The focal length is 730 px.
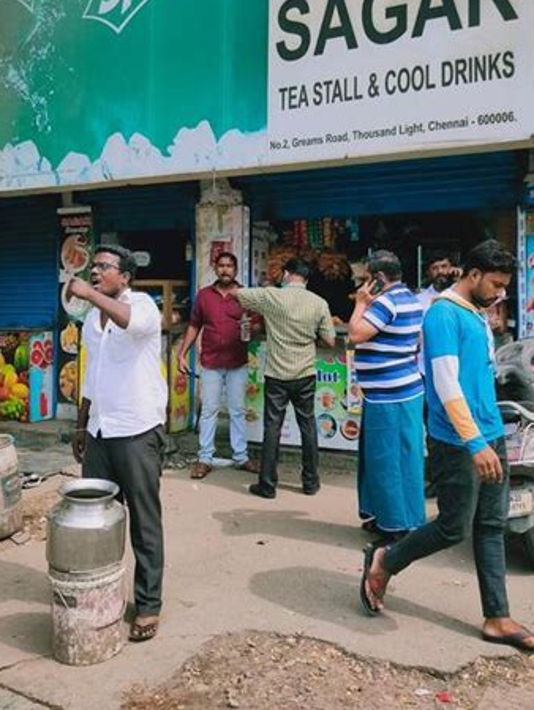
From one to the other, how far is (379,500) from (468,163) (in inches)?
138

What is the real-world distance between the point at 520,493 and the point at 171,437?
4.56 meters

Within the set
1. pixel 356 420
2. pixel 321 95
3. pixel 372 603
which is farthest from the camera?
pixel 356 420

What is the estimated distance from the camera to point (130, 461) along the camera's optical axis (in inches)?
145

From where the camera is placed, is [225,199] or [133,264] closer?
[133,264]

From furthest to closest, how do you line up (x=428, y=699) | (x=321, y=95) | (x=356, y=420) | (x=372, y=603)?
(x=356, y=420) > (x=321, y=95) > (x=372, y=603) > (x=428, y=699)

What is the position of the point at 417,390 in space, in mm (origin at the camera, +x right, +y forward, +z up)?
(964, 4716, -223)

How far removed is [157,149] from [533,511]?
4746mm

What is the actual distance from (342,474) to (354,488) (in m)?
0.54

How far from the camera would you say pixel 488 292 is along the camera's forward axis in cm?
344

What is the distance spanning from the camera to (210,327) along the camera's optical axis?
6873 mm

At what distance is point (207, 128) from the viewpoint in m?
6.65

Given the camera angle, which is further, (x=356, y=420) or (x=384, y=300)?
(x=356, y=420)

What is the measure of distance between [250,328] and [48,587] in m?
3.33

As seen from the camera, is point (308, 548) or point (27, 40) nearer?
point (308, 548)

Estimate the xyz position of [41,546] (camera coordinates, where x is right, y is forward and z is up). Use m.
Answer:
(-1.55, 5.14, -1.31)

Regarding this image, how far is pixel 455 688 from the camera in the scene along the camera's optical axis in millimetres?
3264

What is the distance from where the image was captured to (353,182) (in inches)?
285

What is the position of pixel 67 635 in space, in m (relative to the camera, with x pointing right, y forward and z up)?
(-0.93, 3.50, -1.29)

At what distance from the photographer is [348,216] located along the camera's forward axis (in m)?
7.47

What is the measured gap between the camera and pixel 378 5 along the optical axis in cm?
568

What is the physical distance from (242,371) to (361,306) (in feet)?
8.52

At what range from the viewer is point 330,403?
7248mm
